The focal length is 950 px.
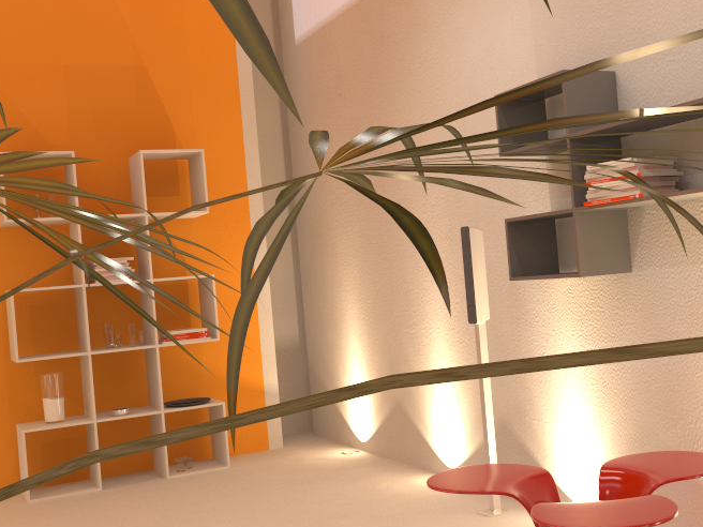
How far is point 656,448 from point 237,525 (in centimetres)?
203

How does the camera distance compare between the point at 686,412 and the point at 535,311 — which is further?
the point at 535,311

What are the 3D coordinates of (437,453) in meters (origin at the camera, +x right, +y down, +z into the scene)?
(0.48, 1.05, 5.23)

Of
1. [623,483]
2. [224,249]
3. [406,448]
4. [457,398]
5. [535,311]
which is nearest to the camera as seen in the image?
[623,483]

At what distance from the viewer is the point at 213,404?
595 centimetres

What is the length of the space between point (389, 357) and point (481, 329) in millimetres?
1465

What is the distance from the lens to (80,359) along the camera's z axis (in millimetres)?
5964

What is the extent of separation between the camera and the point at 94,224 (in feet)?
6.00

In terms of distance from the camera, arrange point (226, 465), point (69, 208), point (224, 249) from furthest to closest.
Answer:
point (224, 249) > point (226, 465) > point (69, 208)

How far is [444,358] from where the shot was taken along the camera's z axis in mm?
5083

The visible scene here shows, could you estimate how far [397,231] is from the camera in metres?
5.49

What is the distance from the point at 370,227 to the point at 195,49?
1774 mm

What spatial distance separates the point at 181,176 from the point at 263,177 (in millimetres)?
885

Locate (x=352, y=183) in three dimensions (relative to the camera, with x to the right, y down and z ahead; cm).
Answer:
(0, -9, 103)

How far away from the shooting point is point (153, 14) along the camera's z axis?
633cm

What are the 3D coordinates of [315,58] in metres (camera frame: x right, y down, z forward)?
(-0.24, -1.38, 6.43)

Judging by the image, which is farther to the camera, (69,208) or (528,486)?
(528,486)

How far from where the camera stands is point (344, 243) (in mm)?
6202

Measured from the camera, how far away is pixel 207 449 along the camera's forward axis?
633 centimetres

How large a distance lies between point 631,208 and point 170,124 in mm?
3605

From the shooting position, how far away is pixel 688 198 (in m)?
3.26

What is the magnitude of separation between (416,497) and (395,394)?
100cm
